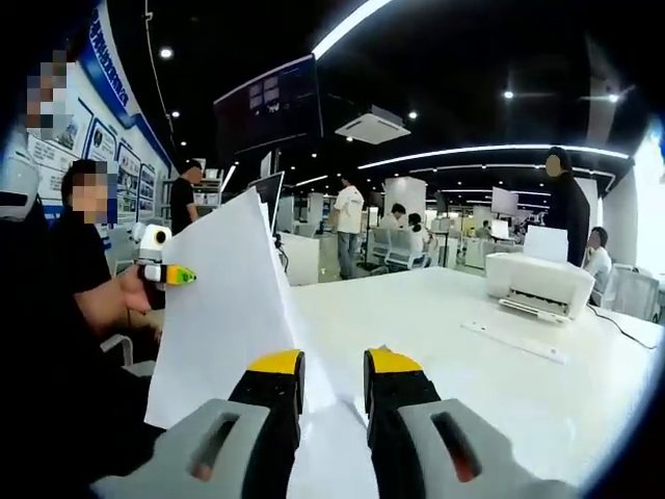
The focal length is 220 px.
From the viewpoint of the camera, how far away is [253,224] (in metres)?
0.26

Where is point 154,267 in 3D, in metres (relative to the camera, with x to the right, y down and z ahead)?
(-0.242, 0.020, 0.221)

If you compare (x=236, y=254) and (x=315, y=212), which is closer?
(x=236, y=254)

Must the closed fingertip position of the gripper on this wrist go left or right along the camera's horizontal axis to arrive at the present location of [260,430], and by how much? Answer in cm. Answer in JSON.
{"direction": "left", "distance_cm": 3.1}

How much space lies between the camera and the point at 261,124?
73.6 cm

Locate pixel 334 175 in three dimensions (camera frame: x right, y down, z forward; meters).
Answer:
(0.009, -1.879, 5.085)

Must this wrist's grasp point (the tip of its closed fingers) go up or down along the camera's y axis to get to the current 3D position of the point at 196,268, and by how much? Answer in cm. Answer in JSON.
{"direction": "up", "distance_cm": 3.4}

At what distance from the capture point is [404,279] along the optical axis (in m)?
0.87

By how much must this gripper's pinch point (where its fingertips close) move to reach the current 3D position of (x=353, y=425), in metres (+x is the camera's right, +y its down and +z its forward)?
(0.011, 0.140, 0.061)

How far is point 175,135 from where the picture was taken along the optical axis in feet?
10.32

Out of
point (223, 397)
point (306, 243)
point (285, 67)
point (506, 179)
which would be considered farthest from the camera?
point (506, 179)

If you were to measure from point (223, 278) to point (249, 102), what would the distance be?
84.7cm

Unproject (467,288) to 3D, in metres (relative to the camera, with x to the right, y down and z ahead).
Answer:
(0.529, 0.143, 0.745)

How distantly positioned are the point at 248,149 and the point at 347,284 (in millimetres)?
686

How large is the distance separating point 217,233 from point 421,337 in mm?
410

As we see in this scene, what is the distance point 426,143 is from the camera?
12.522 ft

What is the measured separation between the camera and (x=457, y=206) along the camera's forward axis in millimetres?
5109

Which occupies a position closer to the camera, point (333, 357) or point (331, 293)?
point (333, 357)

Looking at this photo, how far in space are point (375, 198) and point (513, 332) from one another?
521.3 cm

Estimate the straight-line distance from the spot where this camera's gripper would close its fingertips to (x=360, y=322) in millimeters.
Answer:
358

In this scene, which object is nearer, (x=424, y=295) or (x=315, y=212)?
(x=424, y=295)

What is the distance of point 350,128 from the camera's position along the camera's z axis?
3.14 metres

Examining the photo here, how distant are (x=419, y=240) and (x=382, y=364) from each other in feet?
10.64

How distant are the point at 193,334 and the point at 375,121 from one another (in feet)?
11.00

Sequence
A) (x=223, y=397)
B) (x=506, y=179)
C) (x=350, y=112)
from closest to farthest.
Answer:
(x=223, y=397) < (x=350, y=112) < (x=506, y=179)

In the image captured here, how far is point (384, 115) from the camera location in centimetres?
270.2

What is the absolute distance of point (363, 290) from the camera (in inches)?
27.48
